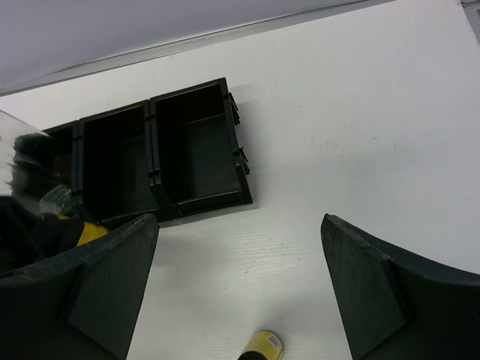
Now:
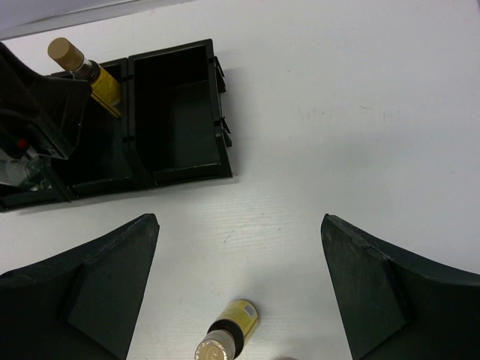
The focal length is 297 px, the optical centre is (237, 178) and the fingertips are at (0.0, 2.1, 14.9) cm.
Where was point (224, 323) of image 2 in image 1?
[251, 355]
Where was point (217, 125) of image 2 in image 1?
[237, 155]
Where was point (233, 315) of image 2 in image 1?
[259, 346]
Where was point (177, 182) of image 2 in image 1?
[200, 211]
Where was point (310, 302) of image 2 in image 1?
[333, 332]
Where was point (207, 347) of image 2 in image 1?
out of view
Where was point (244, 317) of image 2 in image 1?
[270, 348]
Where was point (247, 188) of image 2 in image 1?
[267, 215]
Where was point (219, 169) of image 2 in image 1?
[240, 196]
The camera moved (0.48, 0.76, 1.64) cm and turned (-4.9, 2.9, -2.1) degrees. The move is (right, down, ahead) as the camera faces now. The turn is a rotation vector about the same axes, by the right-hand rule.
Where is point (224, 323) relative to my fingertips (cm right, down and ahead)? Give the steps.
Match in image 1: (251, 355)
Lens distortion: small
With the camera's turn undone = (251, 355) rotated by (4.9, -2.9, 2.1) degrees = (230, 322)
Shift in x = 230 − 224 = 6 px, too small to triangulate
Estimated depth ≈ 27.8 cm
Right of the camera = (x − centre x) × depth / focal length = (224 − 237) × 27.8 / 297 = -1.2 cm
Down from the camera = (y − centre y) × depth / focal length = (323 − 178) × 27.8 / 297 = 13.6 cm
Offset = (right, down, depth) − fingertips = (-1.2, 13.6, 27.8) − (0.0, 2.1, 14.9) = (-1.2, 11.5, 12.9) cm
If I closed now, would that point be between the fingertips? no
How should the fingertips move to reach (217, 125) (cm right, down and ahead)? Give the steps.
Match in image 1: (237, 155)
Lens distortion: small
With the camera's turn undone = (237, 155) rotated by (4.9, -2.9, 2.1) degrees = (223, 129)
Shift in x = 223 − 217 = 6 px, too small to triangulate
Estimated depth ≈ 36.7 cm
Right of the camera = (x − centre x) × depth / focal length = (217 − 237) × 36.7 / 297 = -2.5 cm
Down from the camera = (y − centre y) × depth / focal length = (125 − 178) × 36.7 / 297 = -6.5 cm
Offset = (right, down, depth) − fingertips = (-2.5, -6.5, 36.7) − (0.0, 2.1, 14.9) = (-2.5, -8.6, 21.8) cm
If I closed now, would that point be between the fingertips? no
